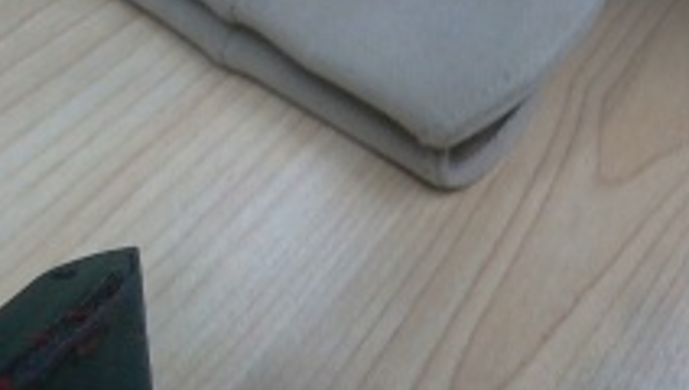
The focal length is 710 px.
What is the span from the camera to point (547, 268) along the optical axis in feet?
0.421

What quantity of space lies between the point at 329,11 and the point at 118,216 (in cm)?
5.6

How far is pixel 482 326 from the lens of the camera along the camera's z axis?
0.121m

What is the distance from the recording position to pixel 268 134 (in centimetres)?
14.7

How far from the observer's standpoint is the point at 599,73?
6.28 inches

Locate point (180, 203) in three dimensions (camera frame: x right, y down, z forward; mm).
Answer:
(-31, 2, 136)

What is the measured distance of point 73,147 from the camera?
0.474 ft

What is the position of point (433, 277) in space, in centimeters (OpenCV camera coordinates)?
(1.6, 1.5, 12.7)

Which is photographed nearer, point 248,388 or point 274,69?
point 248,388

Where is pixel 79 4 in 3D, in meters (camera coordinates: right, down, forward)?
(-0.061, -0.044, 0.171)

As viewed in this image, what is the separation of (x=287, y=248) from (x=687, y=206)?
3.11 inches

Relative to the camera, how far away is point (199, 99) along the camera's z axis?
15.3 centimetres

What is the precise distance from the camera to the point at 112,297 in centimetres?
7.9

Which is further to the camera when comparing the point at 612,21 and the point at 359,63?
the point at 612,21

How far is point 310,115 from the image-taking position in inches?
5.94

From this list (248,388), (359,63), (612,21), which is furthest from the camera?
(612,21)

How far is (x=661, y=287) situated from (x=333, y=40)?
0.251 ft

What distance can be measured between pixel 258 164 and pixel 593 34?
0.086 metres

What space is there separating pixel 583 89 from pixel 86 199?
10.7 centimetres

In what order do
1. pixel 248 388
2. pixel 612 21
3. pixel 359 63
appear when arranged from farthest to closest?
pixel 612 21
pixel 359 63
pixel 248 388

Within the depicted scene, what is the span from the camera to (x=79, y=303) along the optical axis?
0.076m

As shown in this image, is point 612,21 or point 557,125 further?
point 612,21

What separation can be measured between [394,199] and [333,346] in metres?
0.033
